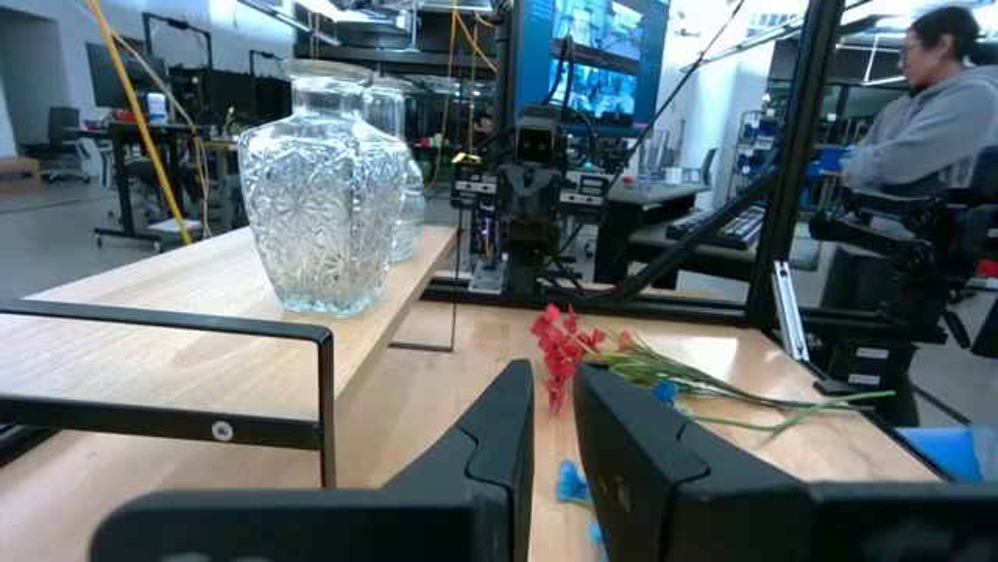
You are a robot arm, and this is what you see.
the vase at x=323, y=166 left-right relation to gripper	Left.
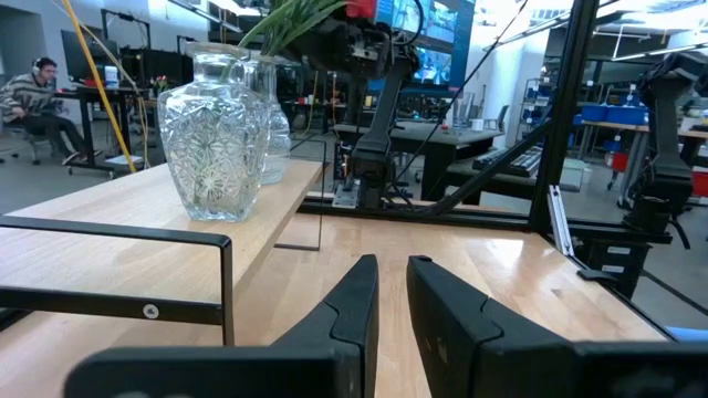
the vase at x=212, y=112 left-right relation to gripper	Left.
